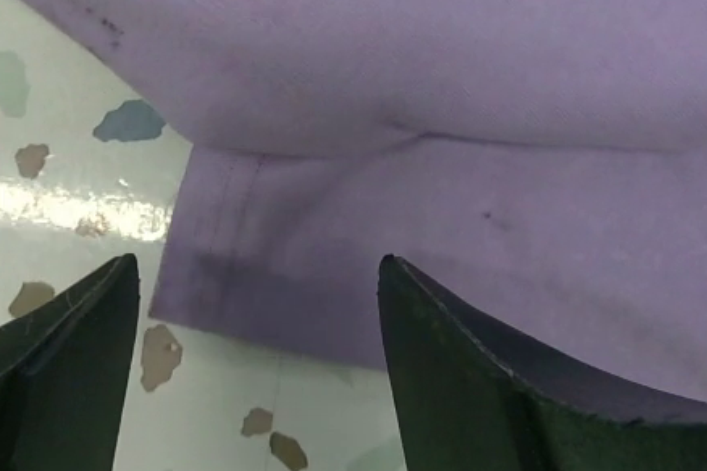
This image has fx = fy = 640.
How far should the end effector advance along its axis to be level with the lavender t-shirt @ (410, 123)? [cm]
1.9 centimetres
lateral offset of the lavender t-shirt @ (410, 123) from the gripper fingers? [cm]
Right: 3.3 centimetres
